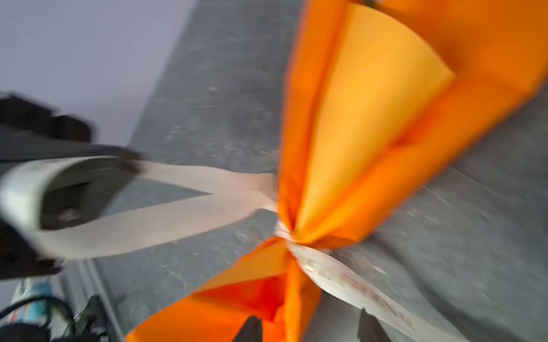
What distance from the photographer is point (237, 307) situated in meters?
0.209

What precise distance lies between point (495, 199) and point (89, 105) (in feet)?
2.312

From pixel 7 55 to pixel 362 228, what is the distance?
65.2cm

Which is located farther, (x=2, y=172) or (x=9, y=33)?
(x=9, y=33)

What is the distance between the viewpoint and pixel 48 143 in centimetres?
14.5

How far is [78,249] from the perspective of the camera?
0.144 metres

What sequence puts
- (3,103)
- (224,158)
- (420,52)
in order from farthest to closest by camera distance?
(224,158)
(3,103)
(420,52)

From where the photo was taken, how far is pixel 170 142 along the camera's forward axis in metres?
0.514

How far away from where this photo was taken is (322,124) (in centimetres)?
20.1

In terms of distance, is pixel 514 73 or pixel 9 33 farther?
pixel 9 33

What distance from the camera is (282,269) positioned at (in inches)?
8.36

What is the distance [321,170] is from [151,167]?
0.112 meters

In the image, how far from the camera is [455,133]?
164 mm

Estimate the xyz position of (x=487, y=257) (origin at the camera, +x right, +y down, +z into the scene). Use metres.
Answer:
(0.159, 0.060, 0.171)

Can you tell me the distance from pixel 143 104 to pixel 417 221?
2.076ft

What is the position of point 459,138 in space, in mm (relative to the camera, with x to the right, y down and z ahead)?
(127, -21, 163)

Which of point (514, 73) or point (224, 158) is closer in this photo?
point (514, 73)

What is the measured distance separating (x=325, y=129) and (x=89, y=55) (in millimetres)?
575

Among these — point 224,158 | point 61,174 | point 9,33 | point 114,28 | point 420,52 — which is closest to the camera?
point 61,174

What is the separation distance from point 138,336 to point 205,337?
0.048m

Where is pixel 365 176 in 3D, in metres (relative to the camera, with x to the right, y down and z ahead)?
(0.071, 0.004, 0.192)

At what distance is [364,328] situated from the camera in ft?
0.275

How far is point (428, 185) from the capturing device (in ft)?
0.689
